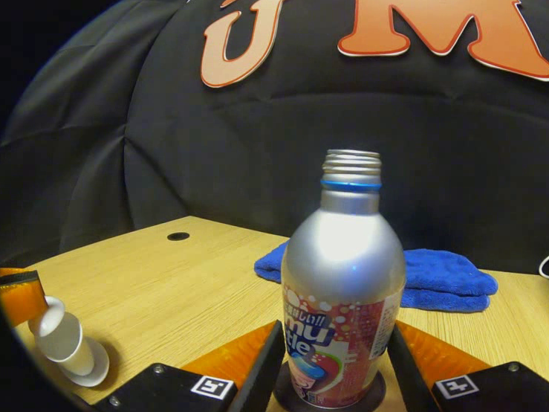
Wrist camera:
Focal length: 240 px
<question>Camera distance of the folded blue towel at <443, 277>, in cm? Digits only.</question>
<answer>23.6</answer>
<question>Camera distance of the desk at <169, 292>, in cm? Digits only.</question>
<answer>28.1</answer>
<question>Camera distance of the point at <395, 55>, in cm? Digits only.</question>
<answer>26.2</answer>
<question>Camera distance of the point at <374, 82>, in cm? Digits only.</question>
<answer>30.1</answer>
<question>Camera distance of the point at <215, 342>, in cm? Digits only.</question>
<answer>19.2</answer>
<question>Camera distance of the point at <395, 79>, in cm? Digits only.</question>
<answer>27.9</answer>
